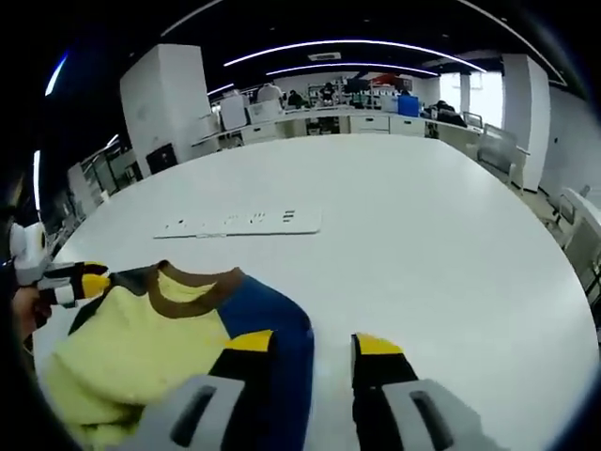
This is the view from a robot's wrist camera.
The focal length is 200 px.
Of the pair pixel (404, 107) and the power strip at pixel (239, 224), the one farther out is pixel (404, 107).
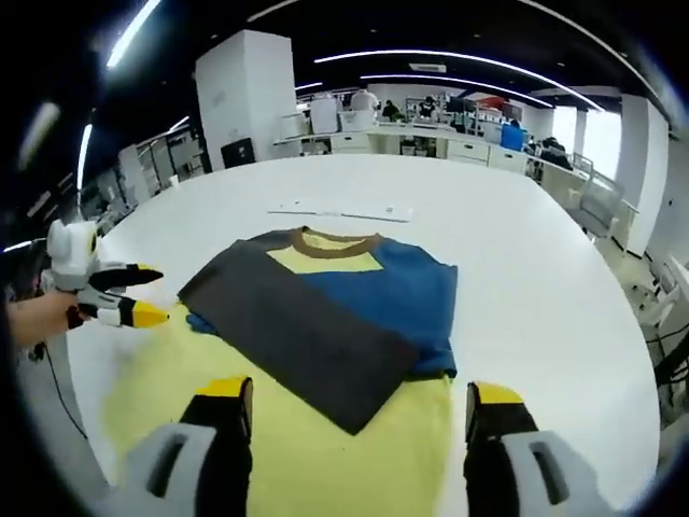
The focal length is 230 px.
Of the pair the shirt at pixel (323, 307) and the template at pixel (361, 213), the one farther out is the template.
